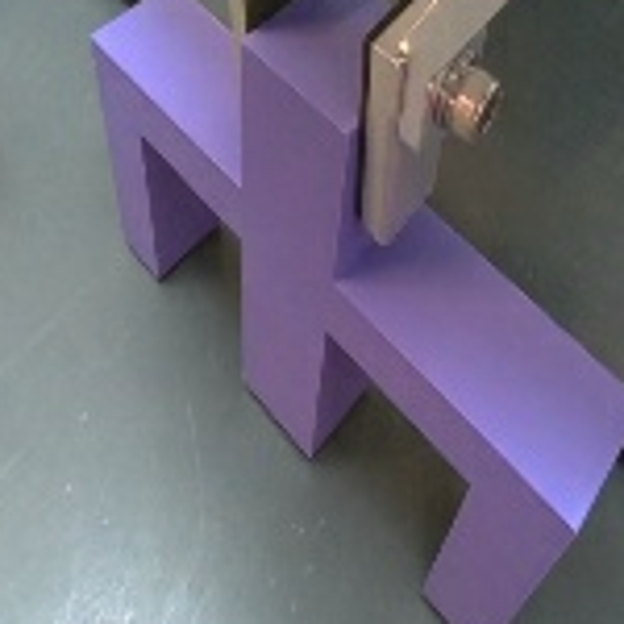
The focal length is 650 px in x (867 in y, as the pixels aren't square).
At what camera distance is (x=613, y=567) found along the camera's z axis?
0.198m

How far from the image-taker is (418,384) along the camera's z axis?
0.144 metres

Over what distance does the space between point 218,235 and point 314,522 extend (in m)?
0.089

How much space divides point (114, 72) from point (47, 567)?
0.108 m

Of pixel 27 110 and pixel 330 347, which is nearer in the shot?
pixel 330 347

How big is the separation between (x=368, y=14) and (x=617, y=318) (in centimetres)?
11.6

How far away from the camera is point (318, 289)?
15.6 centimetres

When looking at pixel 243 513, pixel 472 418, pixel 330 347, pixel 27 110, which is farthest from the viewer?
pixel 27 110

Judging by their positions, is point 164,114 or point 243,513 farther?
point 243,513

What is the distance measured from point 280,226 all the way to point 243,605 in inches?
3.32

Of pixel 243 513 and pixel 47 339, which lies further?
pixel 47 339

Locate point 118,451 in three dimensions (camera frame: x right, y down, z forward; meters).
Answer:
(-0.060, 0.032, 0.202)

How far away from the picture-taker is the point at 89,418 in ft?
0.676

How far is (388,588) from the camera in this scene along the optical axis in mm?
191

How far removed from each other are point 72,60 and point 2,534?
6.22 inches

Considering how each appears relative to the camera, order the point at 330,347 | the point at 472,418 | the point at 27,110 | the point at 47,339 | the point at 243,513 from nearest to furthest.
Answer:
1. the point at 472,418
2. the point at 330,347
3. the point at 243,513
4. the point at 47,339
5. the point at 27,110

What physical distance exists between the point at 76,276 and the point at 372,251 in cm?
12.2

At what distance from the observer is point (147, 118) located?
7.06 inches

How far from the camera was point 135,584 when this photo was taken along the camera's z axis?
18.5 cm

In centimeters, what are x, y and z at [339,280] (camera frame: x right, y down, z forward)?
(0.6, -0.6, 15.0)

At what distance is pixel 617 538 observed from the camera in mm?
202

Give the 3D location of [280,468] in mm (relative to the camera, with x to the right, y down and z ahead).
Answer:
(-10, 36, 204)

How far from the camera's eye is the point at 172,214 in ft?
0.712
